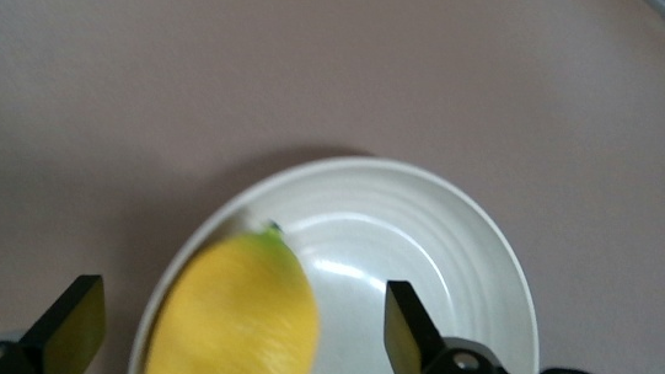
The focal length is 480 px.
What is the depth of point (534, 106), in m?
0.28
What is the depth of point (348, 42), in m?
0.24
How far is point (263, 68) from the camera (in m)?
0.23
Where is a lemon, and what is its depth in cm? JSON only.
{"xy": [236, 326], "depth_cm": 15.9}
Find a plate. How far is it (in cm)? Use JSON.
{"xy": [444, 241], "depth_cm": 24.1}
